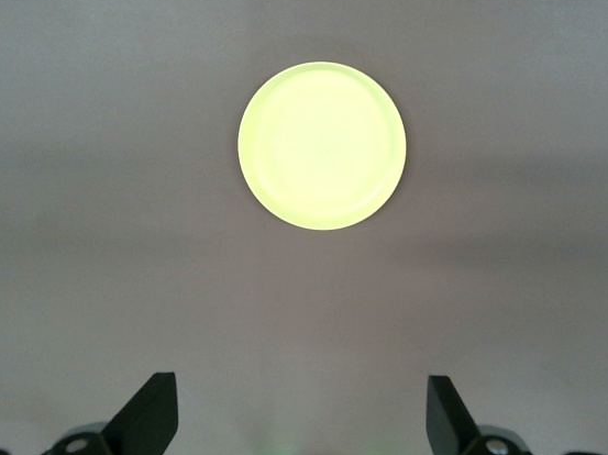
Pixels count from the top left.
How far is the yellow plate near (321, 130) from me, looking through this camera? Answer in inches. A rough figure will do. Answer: 19 in
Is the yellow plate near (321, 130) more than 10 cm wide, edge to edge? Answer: yes
